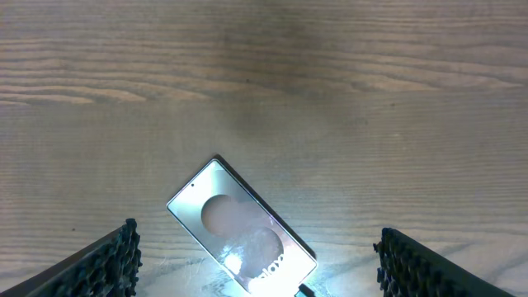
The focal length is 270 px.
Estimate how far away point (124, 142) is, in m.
0.31
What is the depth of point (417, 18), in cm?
32.6
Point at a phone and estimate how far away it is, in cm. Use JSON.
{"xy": [226, 217], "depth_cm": 30.1}
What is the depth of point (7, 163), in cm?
30.2
